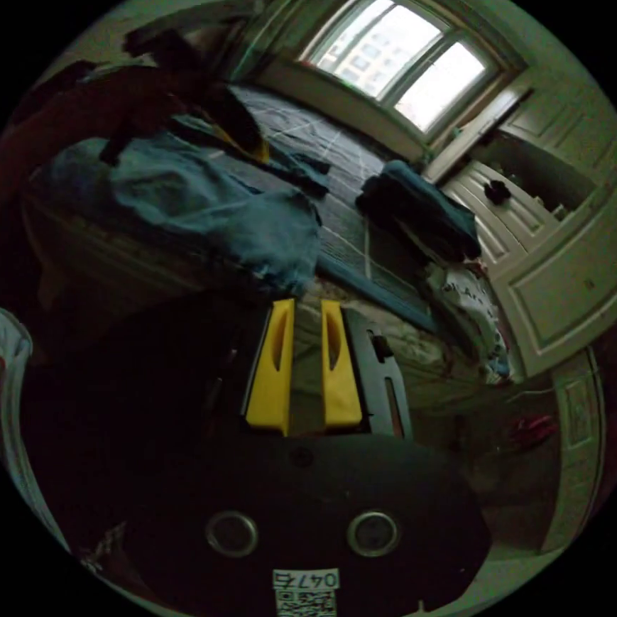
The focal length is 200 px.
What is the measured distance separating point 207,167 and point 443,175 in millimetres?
1986

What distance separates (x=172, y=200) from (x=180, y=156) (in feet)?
0.520

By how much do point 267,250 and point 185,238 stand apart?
11.3 cm

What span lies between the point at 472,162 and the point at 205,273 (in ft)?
7.047

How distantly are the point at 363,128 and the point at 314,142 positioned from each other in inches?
61.36

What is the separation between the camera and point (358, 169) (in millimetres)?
861

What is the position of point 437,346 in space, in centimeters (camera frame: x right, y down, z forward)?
(32.5, 9.6, 43.7)

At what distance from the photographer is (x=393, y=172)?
0.471 m

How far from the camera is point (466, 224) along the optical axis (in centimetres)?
53.0

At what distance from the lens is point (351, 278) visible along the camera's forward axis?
366 millimetres

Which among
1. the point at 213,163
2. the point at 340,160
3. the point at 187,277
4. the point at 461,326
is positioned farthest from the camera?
the point at 340,160

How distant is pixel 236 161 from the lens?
0.385m

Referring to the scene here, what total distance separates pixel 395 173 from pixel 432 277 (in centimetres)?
32.3

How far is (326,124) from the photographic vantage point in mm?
1347

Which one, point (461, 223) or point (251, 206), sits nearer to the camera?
point (251, 206)

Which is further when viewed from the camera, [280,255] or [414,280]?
[414,280]

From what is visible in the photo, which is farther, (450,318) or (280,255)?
(450,318)

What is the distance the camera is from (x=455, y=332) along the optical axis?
470mm

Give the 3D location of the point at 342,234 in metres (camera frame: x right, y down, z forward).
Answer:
(0.078, -0.170, 0.438)

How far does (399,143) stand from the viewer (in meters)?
1.694

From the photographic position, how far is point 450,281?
44.8 centimetres

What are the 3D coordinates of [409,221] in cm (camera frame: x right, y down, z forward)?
(30.2, -26.0, 52.1)

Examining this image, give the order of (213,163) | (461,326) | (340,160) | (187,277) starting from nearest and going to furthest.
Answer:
1. (187,277)
2. (213,163)
3. (461,326)
4. (340,160)
